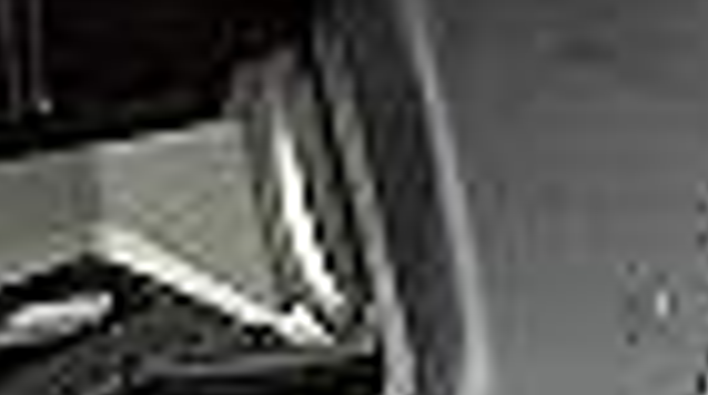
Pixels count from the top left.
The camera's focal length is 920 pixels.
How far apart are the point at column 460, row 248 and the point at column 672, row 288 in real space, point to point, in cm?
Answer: Roughly 8.6 cm in a straight line.
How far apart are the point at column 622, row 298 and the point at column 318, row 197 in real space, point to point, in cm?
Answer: Roughly 13.2 cm in a straight line.
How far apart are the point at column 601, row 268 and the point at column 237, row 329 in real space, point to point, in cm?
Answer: Roughly 15.0 cm in a straight line.
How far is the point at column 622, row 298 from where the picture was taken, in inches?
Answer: The camera is 15.1 in from the point at column 622, row 298.
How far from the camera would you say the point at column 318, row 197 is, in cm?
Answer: Roughly 35.7 cm from the viewpoint.
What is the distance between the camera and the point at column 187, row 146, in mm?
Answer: It's roughly 308 mm from the lens.
